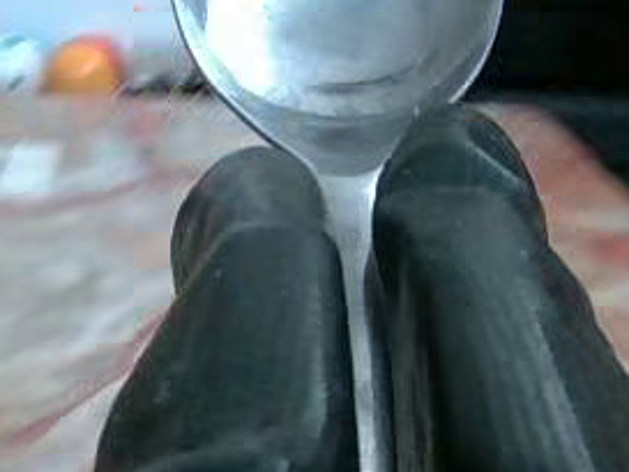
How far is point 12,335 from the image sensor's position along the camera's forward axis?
0.43 meters

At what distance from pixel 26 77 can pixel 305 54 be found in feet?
4.02

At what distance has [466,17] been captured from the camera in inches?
4.47

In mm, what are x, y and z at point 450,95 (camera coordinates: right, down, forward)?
(17, -17, 113)

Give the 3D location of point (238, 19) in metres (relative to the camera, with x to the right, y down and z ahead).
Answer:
(-0.009, -0.026, 0.112)

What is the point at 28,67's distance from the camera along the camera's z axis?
49.73 inches

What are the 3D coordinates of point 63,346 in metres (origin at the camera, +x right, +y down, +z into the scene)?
(-0.115, 0.051, 0.423)

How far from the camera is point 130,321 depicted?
1.469ft

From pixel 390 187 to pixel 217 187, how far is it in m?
0.02

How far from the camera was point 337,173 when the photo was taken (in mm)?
102

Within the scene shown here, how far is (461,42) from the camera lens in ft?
0.37

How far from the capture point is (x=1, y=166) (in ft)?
2.12

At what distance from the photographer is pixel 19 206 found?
578 millimetres

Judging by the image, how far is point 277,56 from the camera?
112 mm

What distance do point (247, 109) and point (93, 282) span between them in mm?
391
